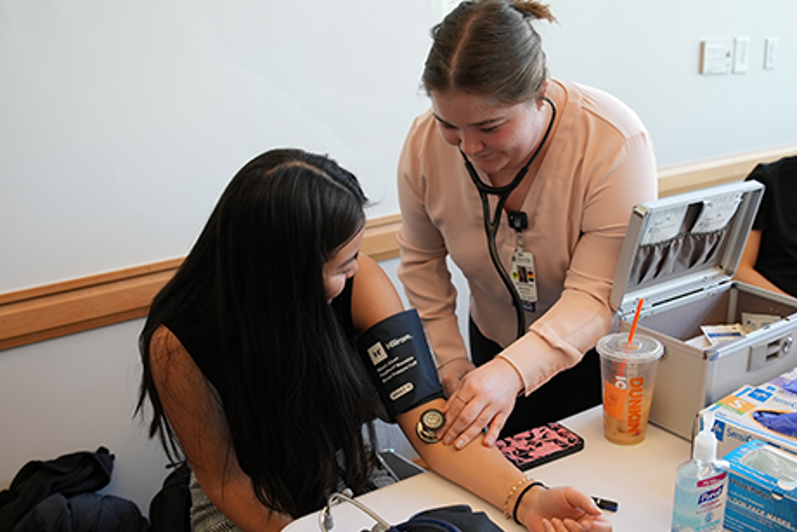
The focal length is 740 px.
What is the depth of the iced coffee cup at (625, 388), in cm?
124.5
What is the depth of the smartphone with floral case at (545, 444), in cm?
125.2
